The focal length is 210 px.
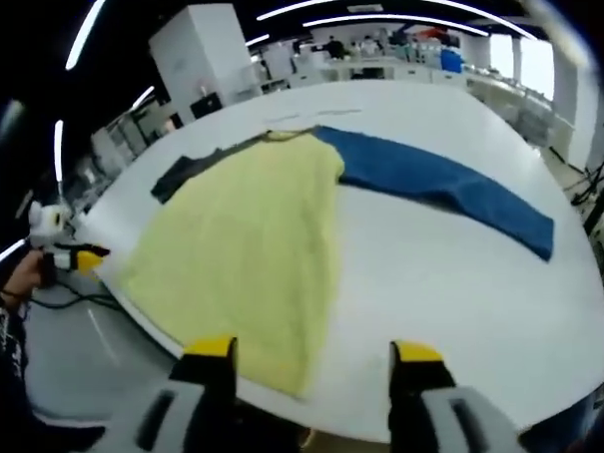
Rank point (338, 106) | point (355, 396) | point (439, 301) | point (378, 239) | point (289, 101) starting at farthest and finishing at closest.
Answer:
1. point (289, 101)
2. point (338, 106)
3. point (378, 239)
4. point (439, 301)
5. point (355, 396)

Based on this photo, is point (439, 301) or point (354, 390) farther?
point (439, 301)

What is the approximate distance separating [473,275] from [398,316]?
7.9 cm

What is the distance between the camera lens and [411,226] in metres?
0.185

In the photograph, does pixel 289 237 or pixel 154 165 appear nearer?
pixel 289 237

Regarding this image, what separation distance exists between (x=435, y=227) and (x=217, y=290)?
8.84 inches

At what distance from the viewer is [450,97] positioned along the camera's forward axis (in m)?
0.488

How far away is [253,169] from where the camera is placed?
1.065ft

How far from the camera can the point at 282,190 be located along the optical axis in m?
0.259

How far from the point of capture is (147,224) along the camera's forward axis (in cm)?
36.1

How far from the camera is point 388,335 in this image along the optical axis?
126 mm

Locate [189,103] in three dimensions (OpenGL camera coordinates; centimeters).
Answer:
(-173.0, 192.9, -247.9)

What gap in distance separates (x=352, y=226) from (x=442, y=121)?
388 millimetres

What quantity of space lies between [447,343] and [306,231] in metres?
0.158

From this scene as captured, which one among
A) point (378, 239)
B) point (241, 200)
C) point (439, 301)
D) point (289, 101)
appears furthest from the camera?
point (289, 101)

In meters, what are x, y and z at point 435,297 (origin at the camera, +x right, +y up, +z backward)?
(0.103, -0.053, -0.130)

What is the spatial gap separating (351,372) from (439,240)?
0.137m

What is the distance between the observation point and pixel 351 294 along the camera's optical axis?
6.13 inches

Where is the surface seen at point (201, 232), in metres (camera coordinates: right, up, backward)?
(-0.136, -0.007, -0.261)

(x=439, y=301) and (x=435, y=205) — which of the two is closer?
(x=439, y=301)

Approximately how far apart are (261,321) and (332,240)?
3.84 inches

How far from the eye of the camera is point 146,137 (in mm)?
4056

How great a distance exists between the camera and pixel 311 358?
0.129 m
